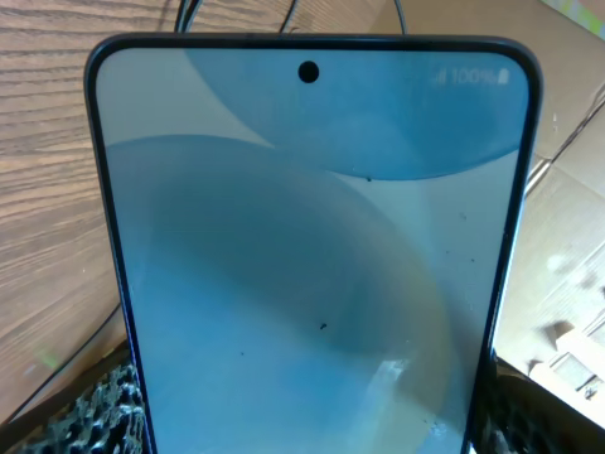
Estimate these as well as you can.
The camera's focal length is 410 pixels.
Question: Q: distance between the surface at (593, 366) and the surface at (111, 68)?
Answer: around 1.108 metres

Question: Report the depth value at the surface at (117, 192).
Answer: around 0.072 metres

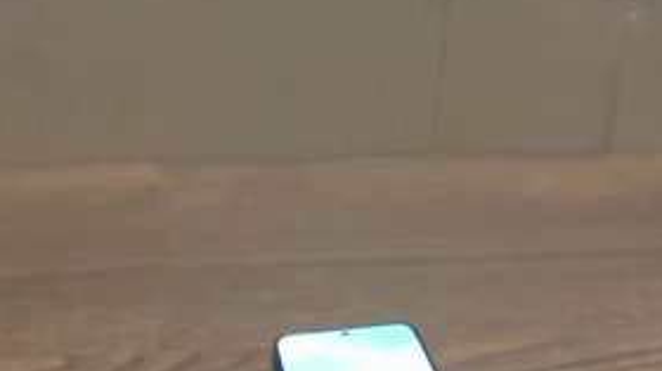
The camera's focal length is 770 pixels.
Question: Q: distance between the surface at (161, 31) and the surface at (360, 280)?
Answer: around 0.252 metres

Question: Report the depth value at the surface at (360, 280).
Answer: around 0.461 metres

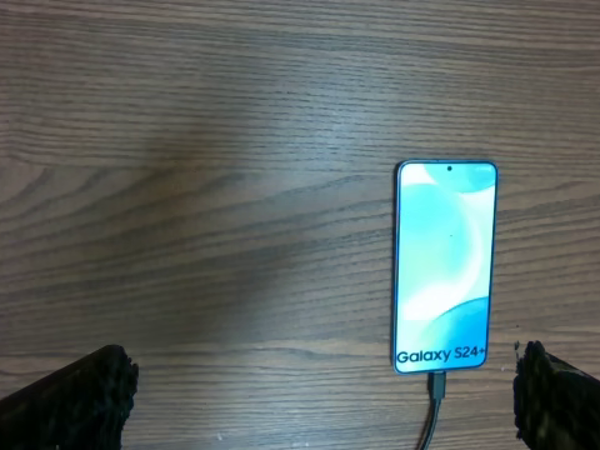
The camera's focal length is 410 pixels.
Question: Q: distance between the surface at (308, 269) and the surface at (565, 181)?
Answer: around 0.209 metres

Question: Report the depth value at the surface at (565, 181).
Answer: around 0.297 metres

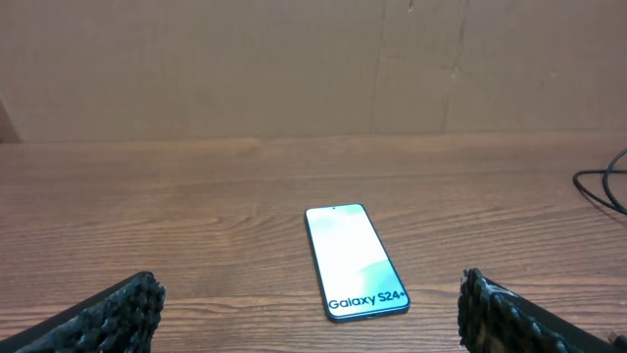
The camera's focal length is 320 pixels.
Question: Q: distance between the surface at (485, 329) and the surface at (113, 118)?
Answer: around 0.664 metres

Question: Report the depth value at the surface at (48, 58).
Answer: around 0.523 metres

